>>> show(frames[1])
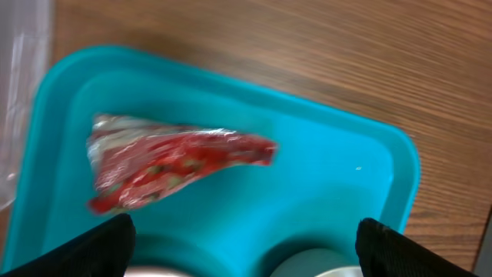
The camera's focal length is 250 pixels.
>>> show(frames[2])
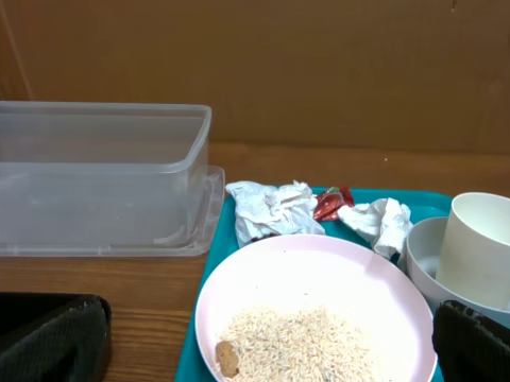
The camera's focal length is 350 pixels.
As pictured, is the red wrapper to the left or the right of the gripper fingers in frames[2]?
Right
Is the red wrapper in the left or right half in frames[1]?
Left
